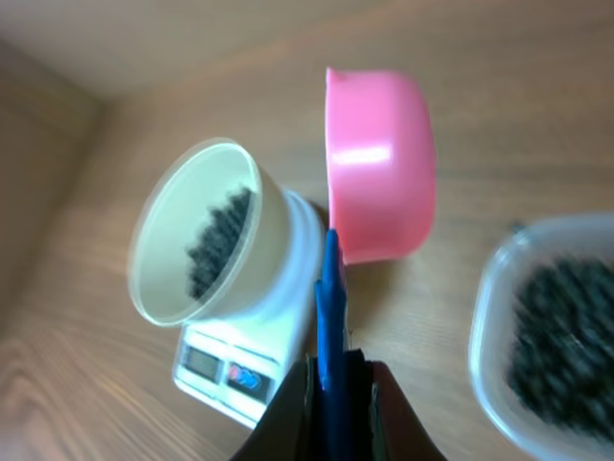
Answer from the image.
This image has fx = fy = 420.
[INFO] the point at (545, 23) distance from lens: 32.4 cm
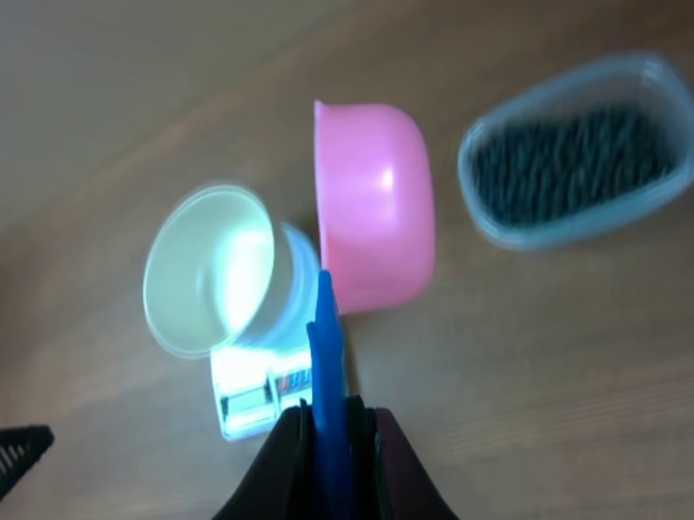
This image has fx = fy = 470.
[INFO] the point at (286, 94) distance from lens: 60.9 cm
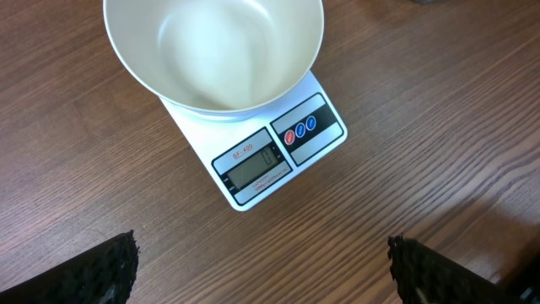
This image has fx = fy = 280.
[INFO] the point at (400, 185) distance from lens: 32.5 cm
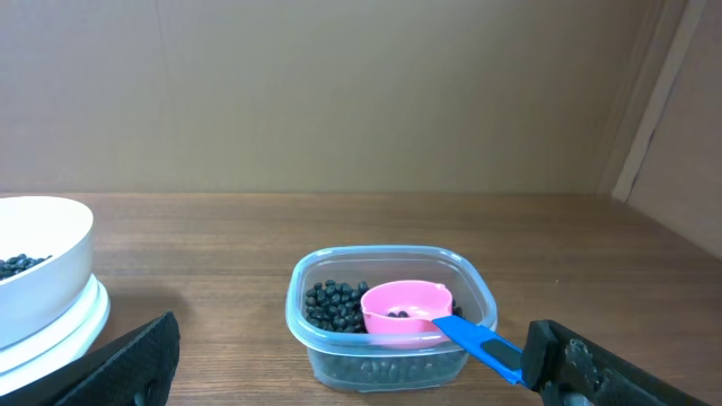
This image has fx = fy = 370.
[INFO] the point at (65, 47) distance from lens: 51.1 cm
